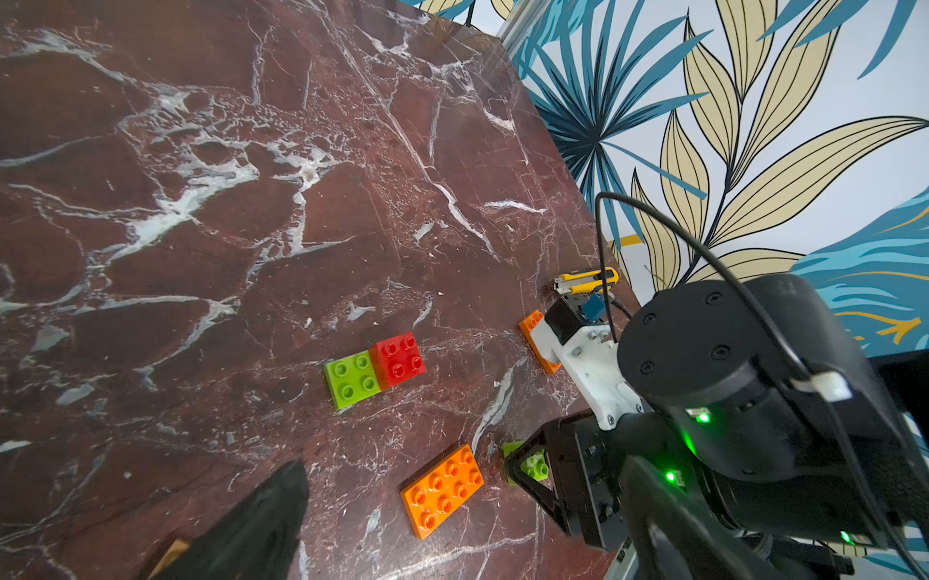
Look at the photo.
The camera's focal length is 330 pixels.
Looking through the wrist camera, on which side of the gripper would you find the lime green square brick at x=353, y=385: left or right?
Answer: Left.
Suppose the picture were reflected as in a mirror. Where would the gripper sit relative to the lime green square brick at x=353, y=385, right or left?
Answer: Left.
